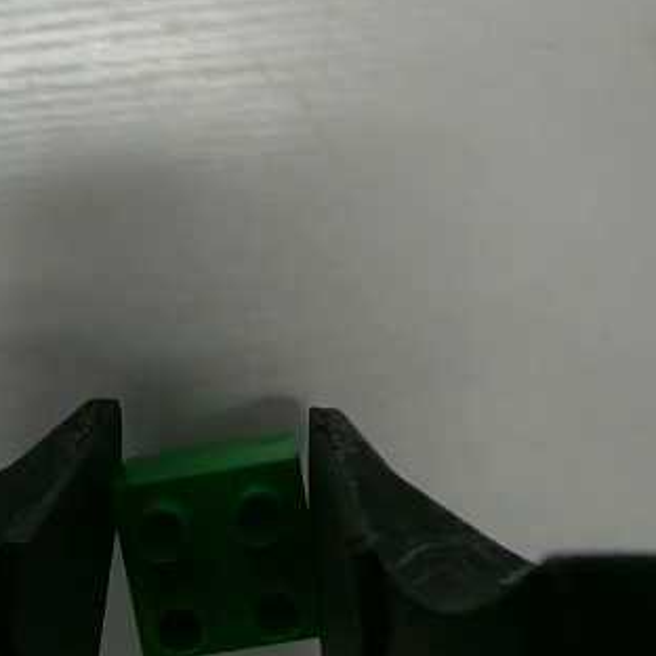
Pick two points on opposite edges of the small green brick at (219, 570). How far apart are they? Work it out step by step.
True size ≈ 3.3 cm
Endpoints: (201, 449), (232, 648)
Size in pixels = √((232 − 201)² + (648 − 449)²) = 201 px
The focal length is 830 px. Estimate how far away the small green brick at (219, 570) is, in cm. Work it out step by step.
Distance from the camera = focal length × true size / size in pixels = 830 × 3.3 / 201 = 13.6 cm
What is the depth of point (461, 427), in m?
0.17
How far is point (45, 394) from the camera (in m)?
0.15
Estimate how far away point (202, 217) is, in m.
0.15
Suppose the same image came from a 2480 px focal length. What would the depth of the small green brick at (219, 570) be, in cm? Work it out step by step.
Distance from the camera = focal length × true size / size in pixels = 2480 × 3.3 / 201 = 40.7 cm
